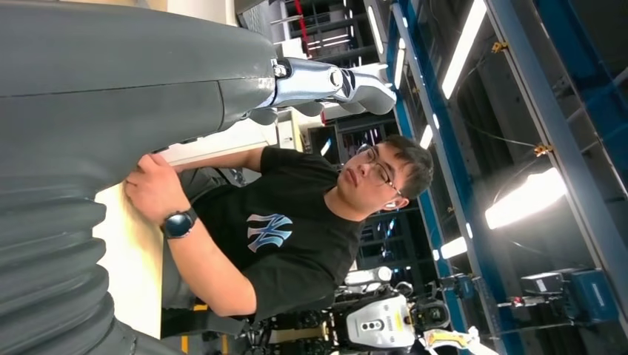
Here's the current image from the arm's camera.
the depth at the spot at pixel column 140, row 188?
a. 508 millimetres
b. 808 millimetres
a
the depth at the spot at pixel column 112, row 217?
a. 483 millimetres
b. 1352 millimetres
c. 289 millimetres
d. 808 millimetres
a
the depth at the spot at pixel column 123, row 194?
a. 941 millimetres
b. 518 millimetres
b
